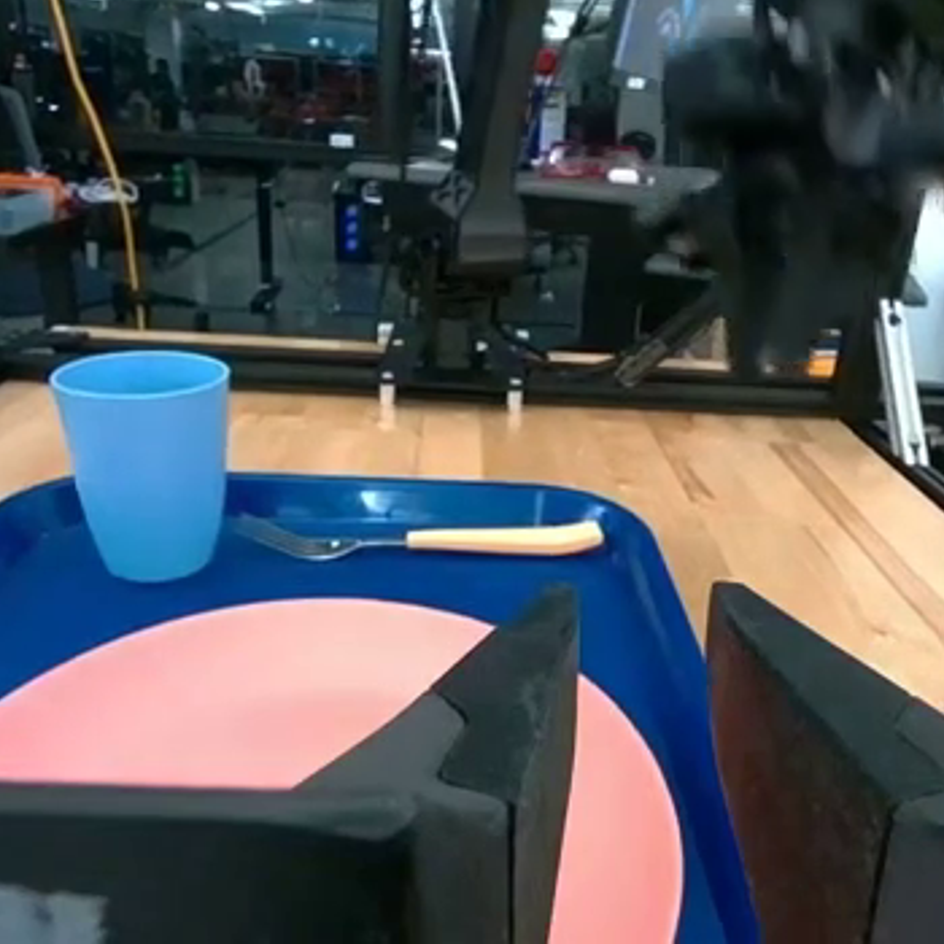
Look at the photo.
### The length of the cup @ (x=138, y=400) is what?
119mm

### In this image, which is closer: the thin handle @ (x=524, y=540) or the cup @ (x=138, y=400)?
The cup

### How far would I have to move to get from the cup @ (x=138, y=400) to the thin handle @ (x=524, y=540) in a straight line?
213mm

